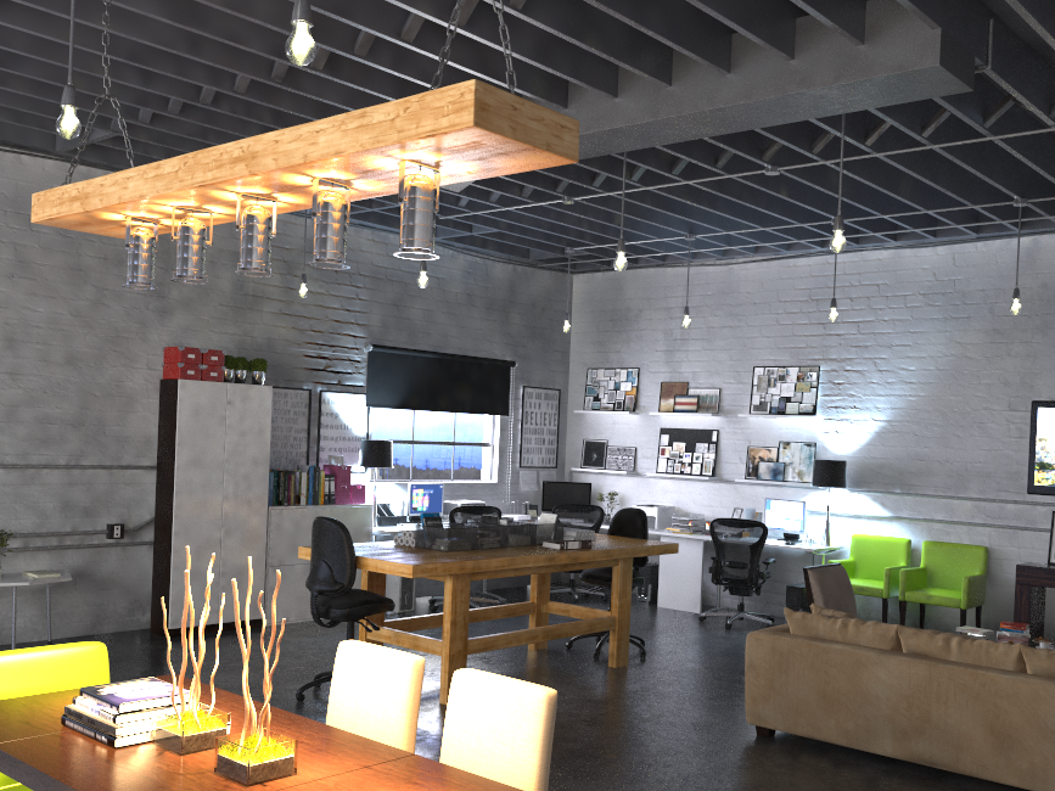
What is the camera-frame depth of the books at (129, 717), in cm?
328.0
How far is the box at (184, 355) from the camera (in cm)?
866.2
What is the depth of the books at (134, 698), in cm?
328.0
